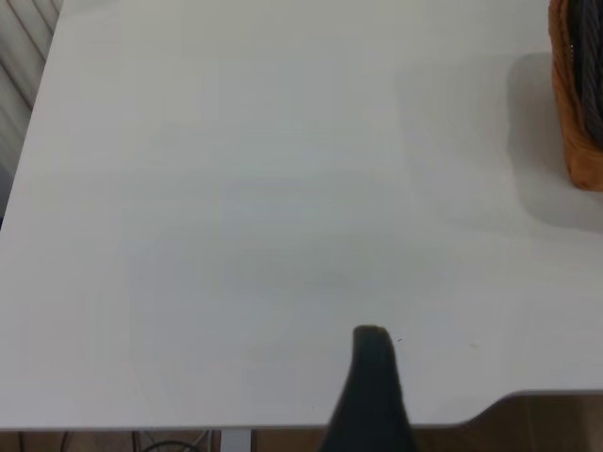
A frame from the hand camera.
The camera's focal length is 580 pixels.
distance camera the desk near (236, 188)
[millimetres] Answer in JSON.
=> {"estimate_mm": 565}
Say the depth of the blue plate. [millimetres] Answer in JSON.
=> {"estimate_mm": null}
Any brown basket in view? Answer in JSON.
=> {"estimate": true}
